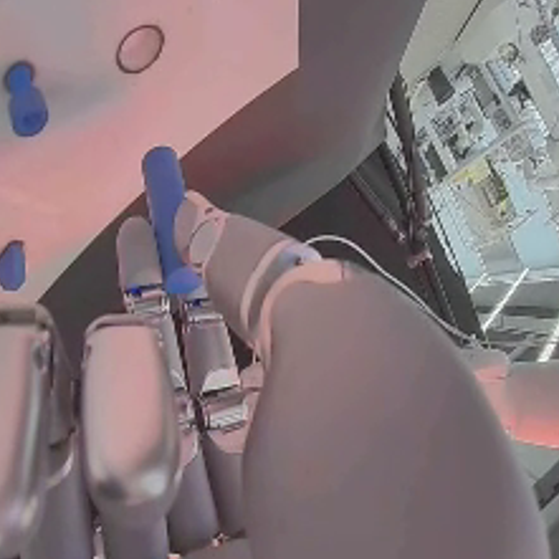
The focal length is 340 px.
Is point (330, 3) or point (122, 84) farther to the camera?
point (330, 3)

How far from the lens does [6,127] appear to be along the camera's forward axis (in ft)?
0.358

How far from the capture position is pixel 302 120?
0.322 m

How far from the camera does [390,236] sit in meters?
0.678

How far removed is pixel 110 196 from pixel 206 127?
0.243ft

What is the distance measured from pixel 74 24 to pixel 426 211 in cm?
63.7

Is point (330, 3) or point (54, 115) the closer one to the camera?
point (54, 115)

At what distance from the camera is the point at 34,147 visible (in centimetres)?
12.9

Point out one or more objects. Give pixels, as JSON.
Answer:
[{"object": "blue peg", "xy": [163, 206]}]

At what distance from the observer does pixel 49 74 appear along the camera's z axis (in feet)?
0.354

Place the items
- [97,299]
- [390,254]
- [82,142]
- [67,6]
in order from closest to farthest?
[67,6]
[82,142]
[97,299]
[390,254]

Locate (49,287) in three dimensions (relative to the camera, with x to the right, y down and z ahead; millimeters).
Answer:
(-183, 0, 236)

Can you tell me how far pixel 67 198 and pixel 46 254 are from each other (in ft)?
0.161

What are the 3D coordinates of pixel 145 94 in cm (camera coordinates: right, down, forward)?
(-6.7, -7.6, 15.8)

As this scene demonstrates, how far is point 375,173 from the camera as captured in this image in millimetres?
706

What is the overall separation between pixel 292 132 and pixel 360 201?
380mm

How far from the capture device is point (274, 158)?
0.355 m

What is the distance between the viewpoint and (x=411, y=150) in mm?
592
